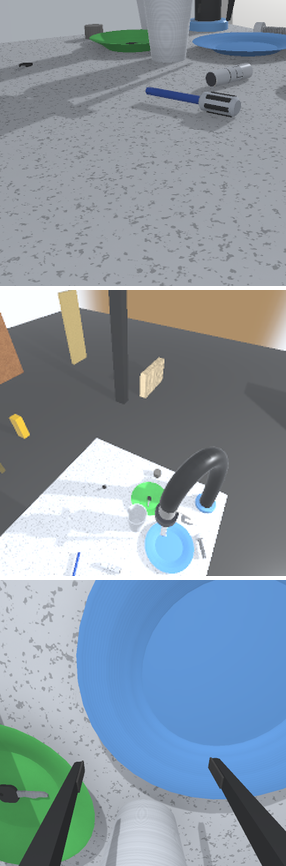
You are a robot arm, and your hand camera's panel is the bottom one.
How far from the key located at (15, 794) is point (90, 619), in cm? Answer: 16.8 centimetres.
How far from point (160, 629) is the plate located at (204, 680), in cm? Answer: 4.3 centimetres.
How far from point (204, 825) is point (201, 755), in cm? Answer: 8.2 centimetres.
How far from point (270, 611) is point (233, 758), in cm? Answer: 9.7 centimetres.
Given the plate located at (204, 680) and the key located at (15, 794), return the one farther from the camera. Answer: The key.
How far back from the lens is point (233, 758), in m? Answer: 0.169 metres.
